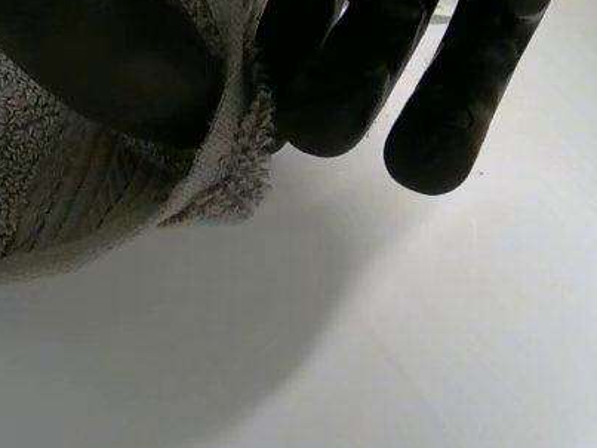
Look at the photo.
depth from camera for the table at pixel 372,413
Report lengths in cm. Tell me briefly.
Around 20.0 centimetres.

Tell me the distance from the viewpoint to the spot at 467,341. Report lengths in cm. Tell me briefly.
Depth: 23.5 centimetres.

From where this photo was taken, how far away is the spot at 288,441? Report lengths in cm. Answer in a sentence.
The depth is 18.2 centimetres.

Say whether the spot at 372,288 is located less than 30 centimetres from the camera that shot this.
yes

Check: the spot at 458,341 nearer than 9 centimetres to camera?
no

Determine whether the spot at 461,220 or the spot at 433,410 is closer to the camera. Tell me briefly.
Going with the spot at 433,410.

